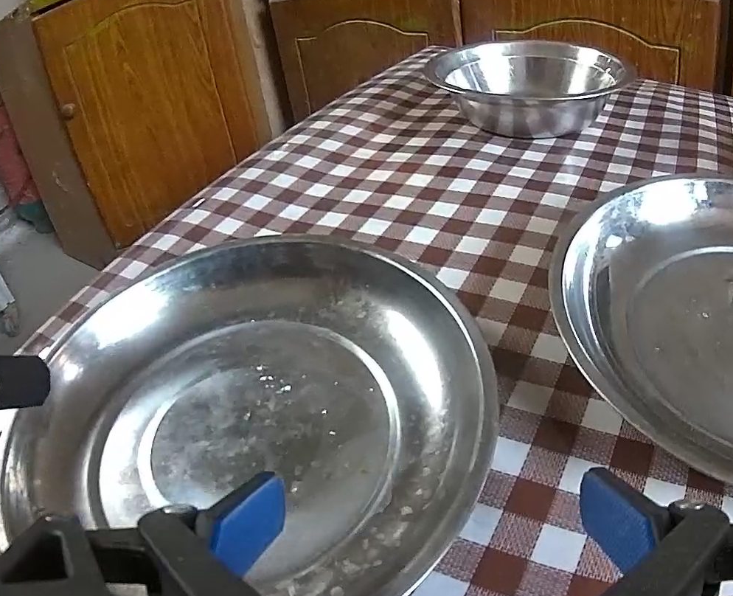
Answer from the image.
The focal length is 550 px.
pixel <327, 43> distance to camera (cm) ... 87
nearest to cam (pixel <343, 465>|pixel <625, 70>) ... pixel <343, 465>
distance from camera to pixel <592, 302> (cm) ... 22
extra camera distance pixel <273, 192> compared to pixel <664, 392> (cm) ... 18
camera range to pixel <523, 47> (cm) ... 44
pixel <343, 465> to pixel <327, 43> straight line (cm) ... 84
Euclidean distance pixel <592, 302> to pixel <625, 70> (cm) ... 25
